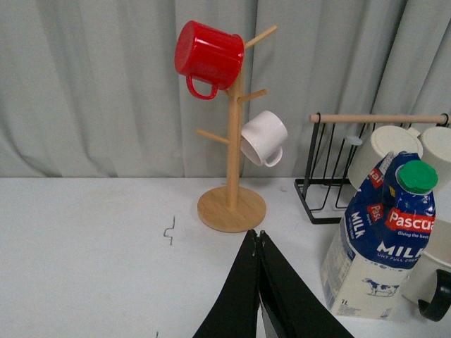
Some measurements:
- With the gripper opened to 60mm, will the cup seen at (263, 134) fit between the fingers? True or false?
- false
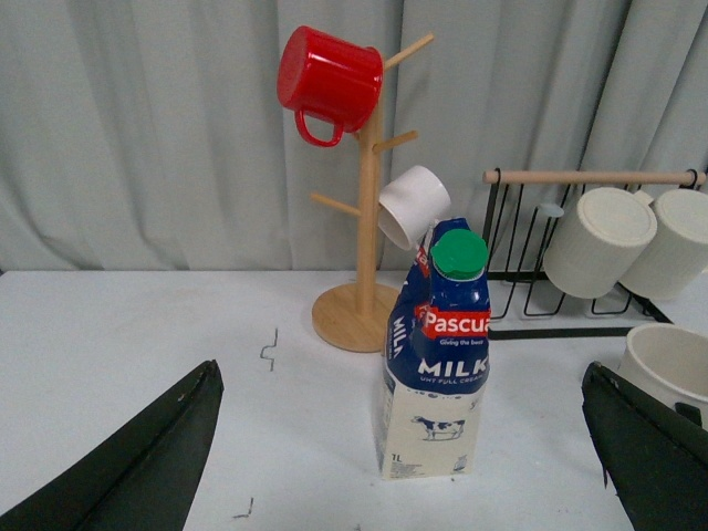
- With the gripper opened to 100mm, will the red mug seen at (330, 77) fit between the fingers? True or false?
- true
